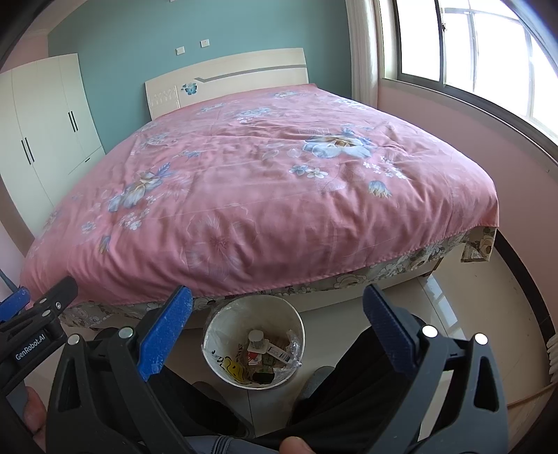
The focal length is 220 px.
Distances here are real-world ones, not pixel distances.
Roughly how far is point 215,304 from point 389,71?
7.746 ft

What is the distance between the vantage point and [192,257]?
37.6 centimetres

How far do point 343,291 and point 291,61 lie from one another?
2.30 meters

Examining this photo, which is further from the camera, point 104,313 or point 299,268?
point 104,313

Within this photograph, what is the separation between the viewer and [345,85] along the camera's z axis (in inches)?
79.59

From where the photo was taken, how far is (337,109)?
0.94 m

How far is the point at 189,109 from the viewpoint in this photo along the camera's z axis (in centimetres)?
169.4

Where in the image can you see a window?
(471, 52)

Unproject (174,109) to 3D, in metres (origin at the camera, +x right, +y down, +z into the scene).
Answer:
(-1.127, -1.313, 1.887)

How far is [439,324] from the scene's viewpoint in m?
0.62

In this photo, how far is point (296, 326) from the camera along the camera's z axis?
1.573 feet

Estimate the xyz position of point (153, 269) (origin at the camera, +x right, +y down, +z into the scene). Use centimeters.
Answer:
(-24.2, 8.0, 36.6)

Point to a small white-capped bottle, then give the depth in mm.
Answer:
(256,339), 602 mm

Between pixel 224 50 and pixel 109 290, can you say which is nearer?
pixel 109 290

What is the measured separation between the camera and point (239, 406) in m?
0.53

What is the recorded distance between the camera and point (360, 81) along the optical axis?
171.9 centimetres

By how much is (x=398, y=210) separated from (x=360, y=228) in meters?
0.10

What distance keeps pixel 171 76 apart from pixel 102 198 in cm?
195.3

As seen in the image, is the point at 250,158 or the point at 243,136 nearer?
the point at 250,158
